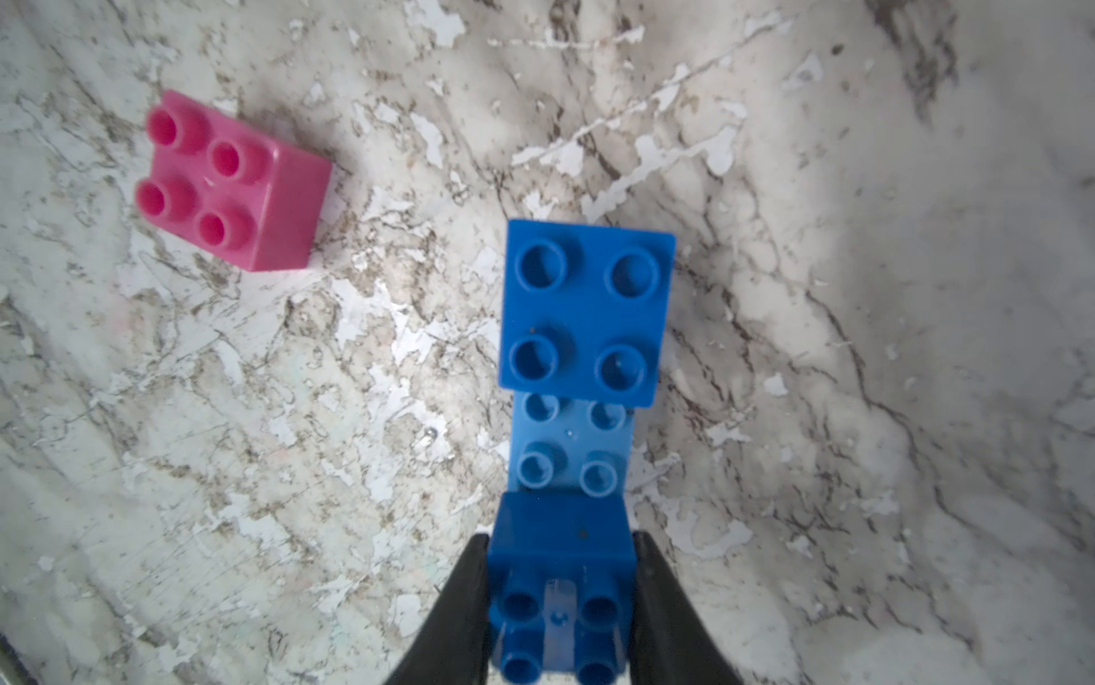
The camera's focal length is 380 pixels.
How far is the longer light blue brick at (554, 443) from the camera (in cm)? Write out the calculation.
Real size ≈ 2.7 cm
Opposite edges: (511, 440), (631, 450)
Size in pixels = √((631 - 511)² + (450 - 440)²) = 120 px
Depth = focal length × real size / size in pixels = 380 × 2.7 / 120 = 8.6 cm
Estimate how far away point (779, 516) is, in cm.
11.9
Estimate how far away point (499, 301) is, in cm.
11.4
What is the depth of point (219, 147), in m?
0.09
